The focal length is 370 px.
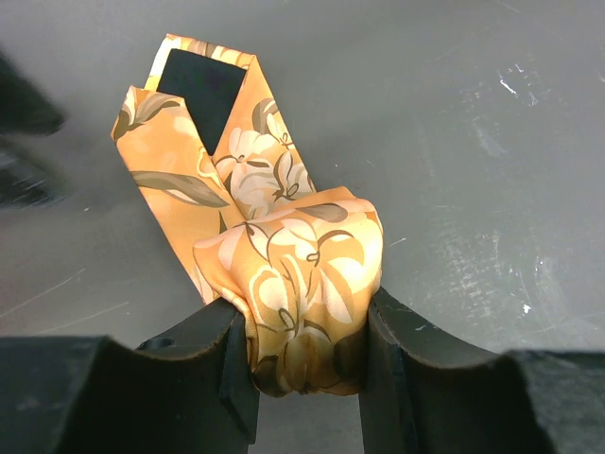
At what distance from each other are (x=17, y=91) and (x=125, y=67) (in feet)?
0.16

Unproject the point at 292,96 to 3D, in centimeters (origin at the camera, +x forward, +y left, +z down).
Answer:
(15.8, 0.6, -5.6)

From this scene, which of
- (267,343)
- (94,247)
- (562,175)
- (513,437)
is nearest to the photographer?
(513,437)

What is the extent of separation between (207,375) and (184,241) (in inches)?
3.84

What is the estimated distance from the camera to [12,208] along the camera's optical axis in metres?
0.18

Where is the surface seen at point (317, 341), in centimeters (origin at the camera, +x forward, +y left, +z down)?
(9.4, -0.2, 2.9)

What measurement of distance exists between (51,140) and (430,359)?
19.4 cm

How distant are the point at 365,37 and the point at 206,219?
101 millimetres

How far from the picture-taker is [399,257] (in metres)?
0.15

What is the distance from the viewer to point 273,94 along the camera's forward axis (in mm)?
160

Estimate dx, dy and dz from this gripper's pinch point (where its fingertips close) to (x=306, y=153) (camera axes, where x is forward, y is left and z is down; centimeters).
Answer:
(0.7, 0.1, -5.0)

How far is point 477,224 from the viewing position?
144 mm

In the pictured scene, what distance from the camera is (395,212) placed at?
0.488 feet

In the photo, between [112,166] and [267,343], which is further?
[112,166]

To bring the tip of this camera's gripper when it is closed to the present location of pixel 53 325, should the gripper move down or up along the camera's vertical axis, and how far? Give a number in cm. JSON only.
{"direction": "down", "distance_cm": 2.7}

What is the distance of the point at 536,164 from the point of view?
14.1cm

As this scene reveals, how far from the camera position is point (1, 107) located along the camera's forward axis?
5.22 inches

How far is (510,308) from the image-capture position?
0.458ft

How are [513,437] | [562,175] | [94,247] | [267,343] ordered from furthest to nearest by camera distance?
[94,247], [562,175], [267,343], [513,437]

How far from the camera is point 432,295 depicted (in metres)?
0.14

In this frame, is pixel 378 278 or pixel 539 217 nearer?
pixel 378 278

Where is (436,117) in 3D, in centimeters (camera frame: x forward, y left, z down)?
(14.9, -5.2, -4.4)

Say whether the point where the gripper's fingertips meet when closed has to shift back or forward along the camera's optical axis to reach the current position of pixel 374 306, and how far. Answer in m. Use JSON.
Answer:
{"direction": "back", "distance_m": 0.048}

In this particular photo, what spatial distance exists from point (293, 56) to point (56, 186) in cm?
12.7

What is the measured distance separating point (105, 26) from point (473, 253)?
19.6 centimetres

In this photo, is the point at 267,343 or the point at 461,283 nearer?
the point at 267,343

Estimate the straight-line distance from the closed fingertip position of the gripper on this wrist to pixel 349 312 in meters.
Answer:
0.06
